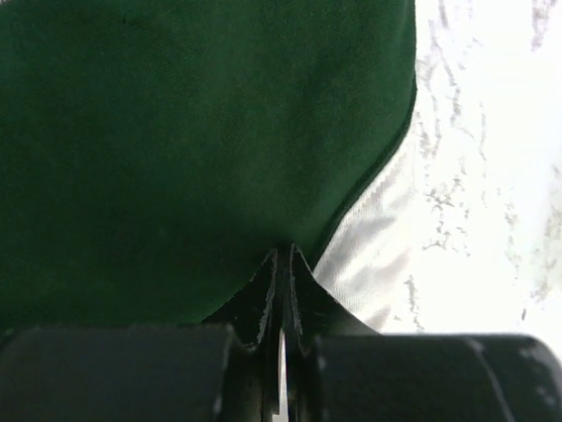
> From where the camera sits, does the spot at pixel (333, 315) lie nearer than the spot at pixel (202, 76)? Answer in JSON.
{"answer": true}
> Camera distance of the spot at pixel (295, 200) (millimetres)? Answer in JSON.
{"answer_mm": 145}
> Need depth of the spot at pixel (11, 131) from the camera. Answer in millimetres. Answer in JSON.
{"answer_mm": 94}
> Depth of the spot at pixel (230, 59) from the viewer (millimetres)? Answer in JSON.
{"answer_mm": 116}
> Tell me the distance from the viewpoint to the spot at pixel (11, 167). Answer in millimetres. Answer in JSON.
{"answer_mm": 96}
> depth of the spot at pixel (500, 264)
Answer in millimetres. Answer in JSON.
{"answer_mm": 274}
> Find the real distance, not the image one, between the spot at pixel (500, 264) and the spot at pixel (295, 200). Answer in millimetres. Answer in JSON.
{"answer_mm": 201}
